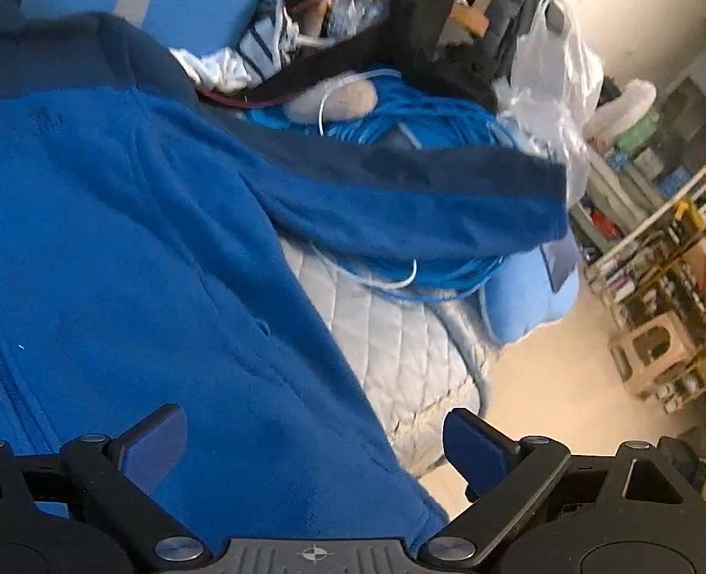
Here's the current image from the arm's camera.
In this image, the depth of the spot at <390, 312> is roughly 0.508 meters.
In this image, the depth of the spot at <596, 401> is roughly 1.769 meters.
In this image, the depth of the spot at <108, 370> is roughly 0.240 meters.
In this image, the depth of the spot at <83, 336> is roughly 0.241 meters.
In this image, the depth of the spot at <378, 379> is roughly 0.454 meters.
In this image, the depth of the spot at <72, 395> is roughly 0.218 meters.
